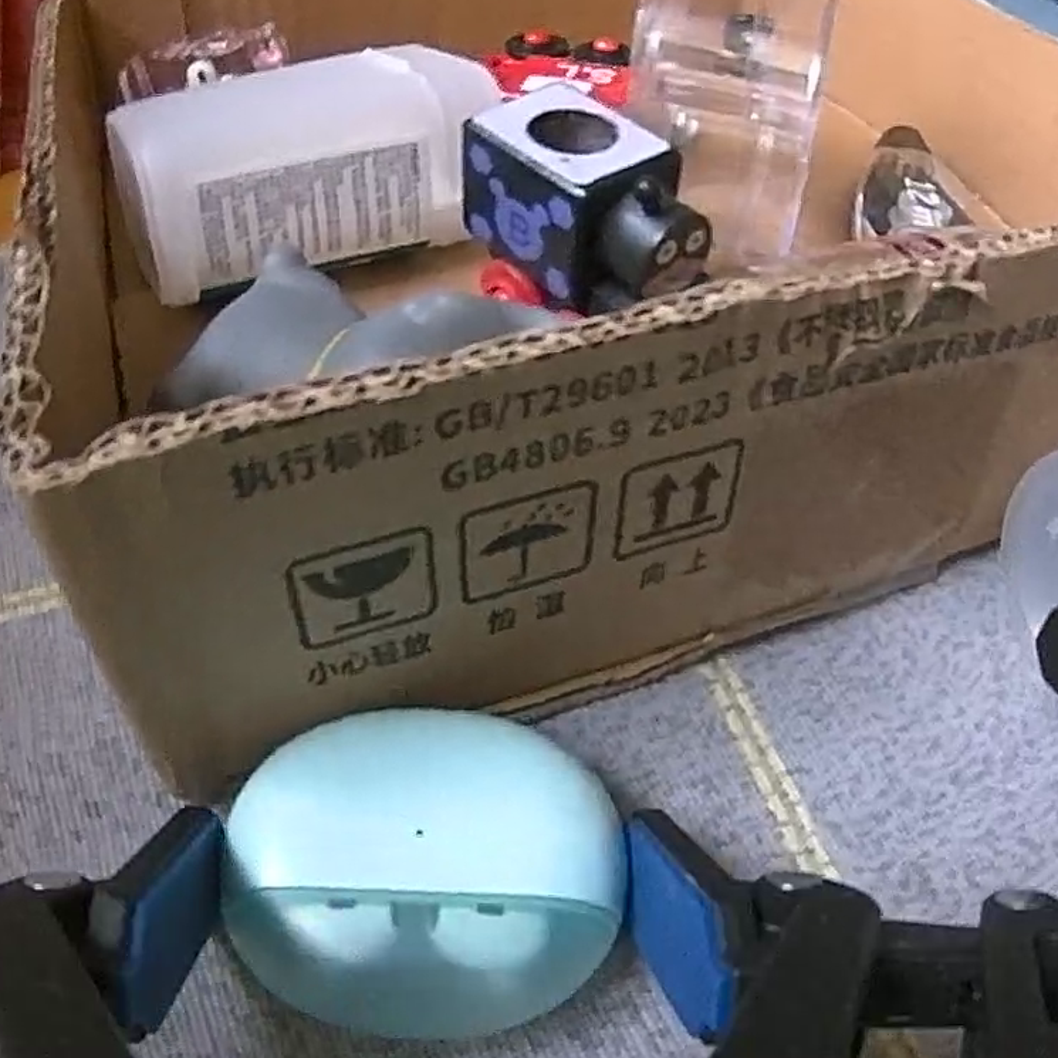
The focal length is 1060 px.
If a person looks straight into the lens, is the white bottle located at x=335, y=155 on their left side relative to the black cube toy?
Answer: no
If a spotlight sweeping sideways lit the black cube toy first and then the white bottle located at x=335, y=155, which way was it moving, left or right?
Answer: left
